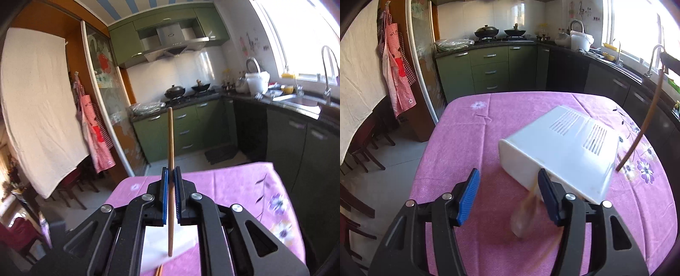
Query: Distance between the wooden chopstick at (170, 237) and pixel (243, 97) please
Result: ~4.3 feet.
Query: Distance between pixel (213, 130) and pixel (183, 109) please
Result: ~1.7 feet.
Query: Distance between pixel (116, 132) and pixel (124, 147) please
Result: ~0.7 feet.
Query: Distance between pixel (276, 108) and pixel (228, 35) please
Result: ~5.2 feet.
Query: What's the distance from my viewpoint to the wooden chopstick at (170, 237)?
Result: ~0.3 feet.
